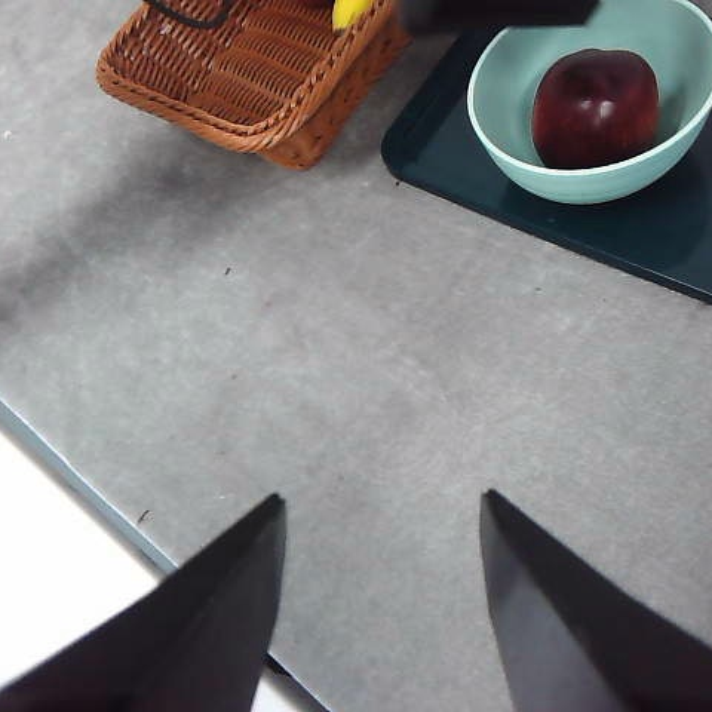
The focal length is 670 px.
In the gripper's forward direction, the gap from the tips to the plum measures 23cm.
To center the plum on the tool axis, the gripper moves 10cm right and 7cm up.
